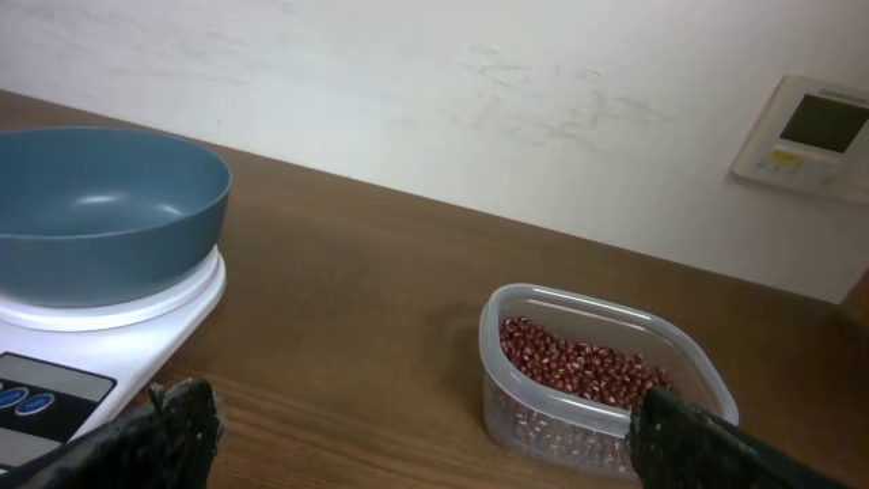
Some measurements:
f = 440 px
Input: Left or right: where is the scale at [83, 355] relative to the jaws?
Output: Left!
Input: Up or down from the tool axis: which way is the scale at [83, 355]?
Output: It's down in the gripper's frame.
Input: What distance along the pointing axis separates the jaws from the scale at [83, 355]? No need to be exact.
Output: Still 14 centimetres.
